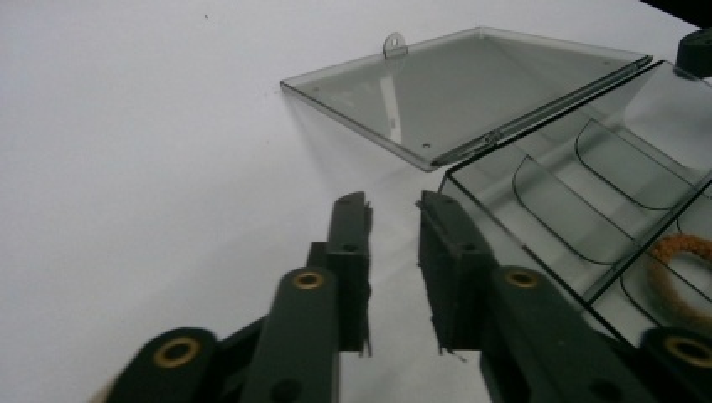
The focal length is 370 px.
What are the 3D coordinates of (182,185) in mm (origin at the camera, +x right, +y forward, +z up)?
(-79, 165, 7)

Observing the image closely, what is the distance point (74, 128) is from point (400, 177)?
0.16 metres

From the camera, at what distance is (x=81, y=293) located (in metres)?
0.13

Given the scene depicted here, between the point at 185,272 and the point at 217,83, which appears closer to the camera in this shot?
the point at 185,272

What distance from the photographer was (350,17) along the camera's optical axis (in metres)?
0.28

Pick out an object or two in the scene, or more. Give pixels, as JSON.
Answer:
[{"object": "rough brown ring", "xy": [684, 272]}]

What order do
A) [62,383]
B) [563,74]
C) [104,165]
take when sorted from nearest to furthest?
1. [62,383]
2. [104,165]
3. [563,74]

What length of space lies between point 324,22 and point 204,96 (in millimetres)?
120

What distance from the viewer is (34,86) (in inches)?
7.56

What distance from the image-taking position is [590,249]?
0.17 meters

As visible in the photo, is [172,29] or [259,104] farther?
[172,29]

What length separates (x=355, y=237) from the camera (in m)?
0.08

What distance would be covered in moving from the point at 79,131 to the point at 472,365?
0.21m

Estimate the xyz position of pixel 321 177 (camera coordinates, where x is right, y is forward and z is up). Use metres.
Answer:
(-0.017, 0.178, 0.012)

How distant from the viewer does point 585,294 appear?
0.15m

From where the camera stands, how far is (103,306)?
0.13 meters

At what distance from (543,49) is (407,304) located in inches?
10.13

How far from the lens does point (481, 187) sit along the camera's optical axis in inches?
7.29
